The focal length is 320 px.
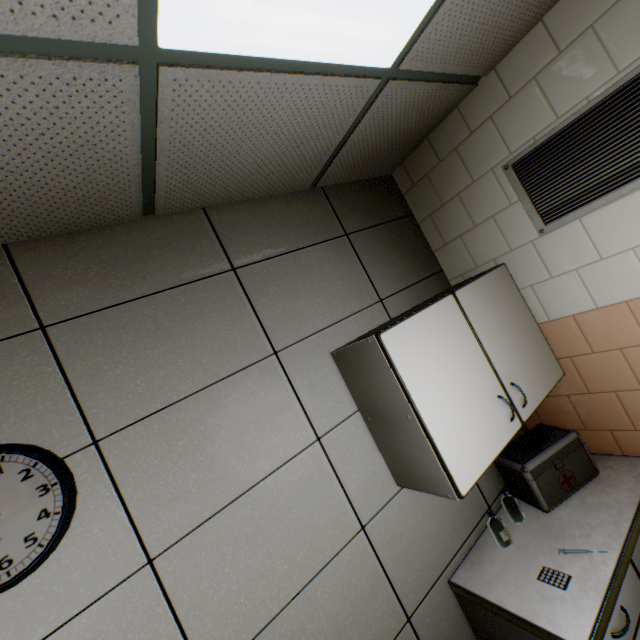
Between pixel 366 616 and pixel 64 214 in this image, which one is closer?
pixel 64 214

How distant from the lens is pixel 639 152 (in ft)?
4.75

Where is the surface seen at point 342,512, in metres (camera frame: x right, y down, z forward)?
(0.11, 0.95, 1.57)

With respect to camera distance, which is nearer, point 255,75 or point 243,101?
point 255,75

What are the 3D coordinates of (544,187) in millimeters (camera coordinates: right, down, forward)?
(1240, -732, 1768)

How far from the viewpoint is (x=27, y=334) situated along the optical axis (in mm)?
1213

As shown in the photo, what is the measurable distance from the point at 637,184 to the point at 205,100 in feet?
6.28

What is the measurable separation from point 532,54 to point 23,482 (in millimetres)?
2839

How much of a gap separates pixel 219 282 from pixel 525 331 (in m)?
1.80

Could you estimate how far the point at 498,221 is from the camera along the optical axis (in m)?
2.02

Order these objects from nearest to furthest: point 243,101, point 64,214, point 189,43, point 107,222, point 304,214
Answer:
point 189,43, point 243,101, point 64,214, point 107,222, point 304,214

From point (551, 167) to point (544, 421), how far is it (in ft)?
5.46

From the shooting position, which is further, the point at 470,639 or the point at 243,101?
the point at 470,639

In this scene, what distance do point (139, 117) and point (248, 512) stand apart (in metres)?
1.55

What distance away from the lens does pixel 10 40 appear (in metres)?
0.72

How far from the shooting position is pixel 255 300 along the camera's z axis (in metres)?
1.68

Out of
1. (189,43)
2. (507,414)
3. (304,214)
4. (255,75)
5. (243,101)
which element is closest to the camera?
(189,43)

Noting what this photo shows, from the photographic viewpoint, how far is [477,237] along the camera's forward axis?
2160 mm

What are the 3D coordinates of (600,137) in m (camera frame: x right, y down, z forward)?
(1.34, -0.87, 1.53)

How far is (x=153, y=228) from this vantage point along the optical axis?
5.06 ft

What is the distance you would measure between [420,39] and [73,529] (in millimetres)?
2262

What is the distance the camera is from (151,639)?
113cm

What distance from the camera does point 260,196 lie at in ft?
6.10
